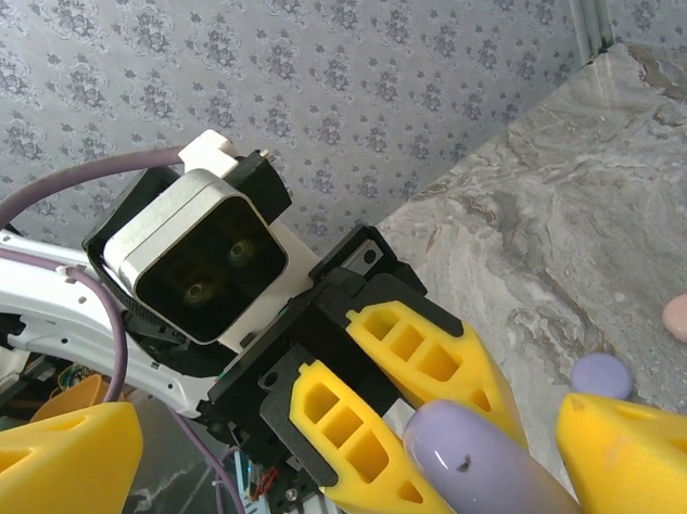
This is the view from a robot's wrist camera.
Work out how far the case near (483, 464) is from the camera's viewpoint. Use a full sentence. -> The case near (483, 464) lies at roughly 78 mm from the camera.
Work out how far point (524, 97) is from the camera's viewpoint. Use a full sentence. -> Point (524, 97) lies at roughly 767 mm from the camera.
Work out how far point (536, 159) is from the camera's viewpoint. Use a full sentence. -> Point (536, 159) lies at roughly 626 mm from the camera.
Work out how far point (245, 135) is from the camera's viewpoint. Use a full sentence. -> Point (245, 135) lies at roughly 656 mm from the camera.
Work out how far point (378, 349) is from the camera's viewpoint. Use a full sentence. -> Point (378, 349) lies at roughly 130 mm from the camera.
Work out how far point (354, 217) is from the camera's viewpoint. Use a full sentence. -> Point (354, 217) lies at roughly 796 mm from the camera.
